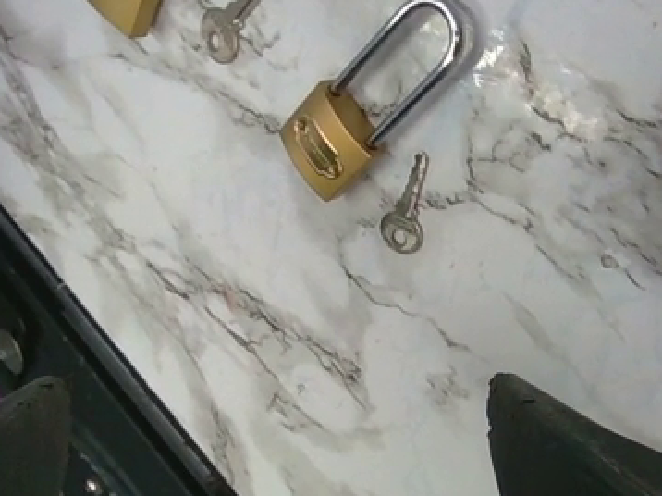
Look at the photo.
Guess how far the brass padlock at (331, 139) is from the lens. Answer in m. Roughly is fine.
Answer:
0.23
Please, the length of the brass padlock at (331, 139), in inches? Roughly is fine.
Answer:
3
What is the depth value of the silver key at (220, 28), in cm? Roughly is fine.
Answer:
26
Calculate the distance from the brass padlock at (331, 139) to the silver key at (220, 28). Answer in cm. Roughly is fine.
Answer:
7
